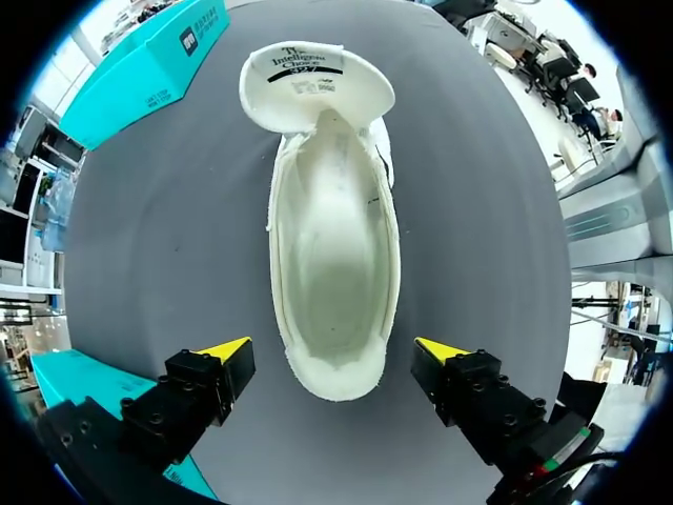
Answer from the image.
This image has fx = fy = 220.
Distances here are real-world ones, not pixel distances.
Query: I'd like to know the distance between pixel x=457, y=378 and pixel x=331, y=416. Answer in a sentence.
Result: I'd say 18.1 centimeters.
Query: I'd like to know the distance between pixel x=300, y=402 and pixel x=151, y=172. Answer in a sentence.
Result: I'd say 34.0 centimeters.
Query: I'd like to know the distance between pixel x=494, y=284 and pixel x=457, y=372. Answer in a sentence.
Result: I'd say 21.0 centimeters.
Query: Report the depth value at pixel x=300, y=402. Tell me briefly.
Result: Somewhere near 18.9 centimeters.
Query: Pick the farther one: pixel x=457, y=378 or pixel x=331, y=416. Tell me briefly.
Result: Pixel x=331, y=416, by depth.
